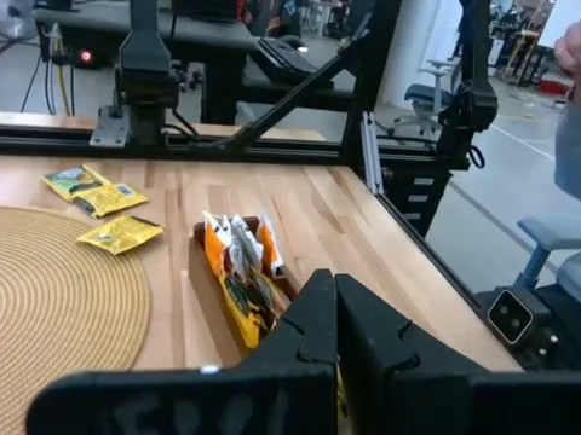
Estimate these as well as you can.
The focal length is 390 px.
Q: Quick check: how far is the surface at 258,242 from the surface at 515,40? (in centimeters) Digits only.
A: 533.2
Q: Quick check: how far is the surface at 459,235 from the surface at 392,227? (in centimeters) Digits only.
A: 178.8
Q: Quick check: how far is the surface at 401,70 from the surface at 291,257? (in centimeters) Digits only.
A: 397.3
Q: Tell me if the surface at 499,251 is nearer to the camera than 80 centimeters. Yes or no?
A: No
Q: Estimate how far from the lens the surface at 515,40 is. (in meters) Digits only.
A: 4.482
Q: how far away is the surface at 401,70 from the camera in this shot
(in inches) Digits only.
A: 155.9
